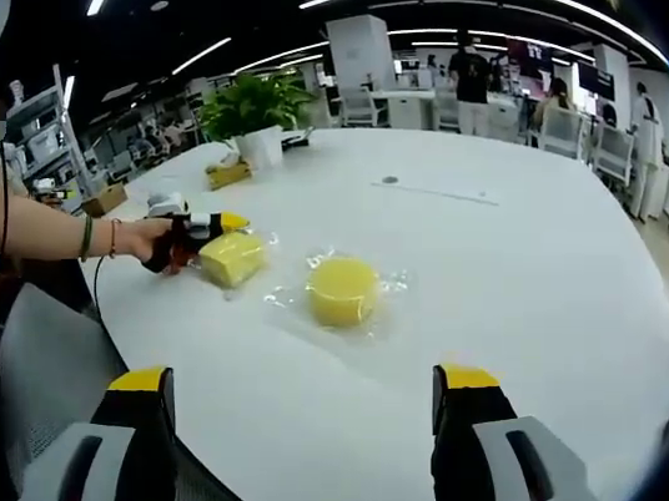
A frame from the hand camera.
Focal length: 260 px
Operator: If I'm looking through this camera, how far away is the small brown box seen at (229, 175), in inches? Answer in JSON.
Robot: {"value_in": 29.2}
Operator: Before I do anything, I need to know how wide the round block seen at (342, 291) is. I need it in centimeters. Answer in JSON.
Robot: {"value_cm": 7.6}
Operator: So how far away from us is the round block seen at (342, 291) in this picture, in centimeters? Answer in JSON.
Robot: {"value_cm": 26.9}
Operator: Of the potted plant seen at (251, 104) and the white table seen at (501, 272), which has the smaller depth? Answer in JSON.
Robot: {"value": "white table"}
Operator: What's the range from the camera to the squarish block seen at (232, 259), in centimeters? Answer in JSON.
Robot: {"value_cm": 35.3}
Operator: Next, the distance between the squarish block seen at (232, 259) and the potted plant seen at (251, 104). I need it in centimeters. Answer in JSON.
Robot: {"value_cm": 53.4}
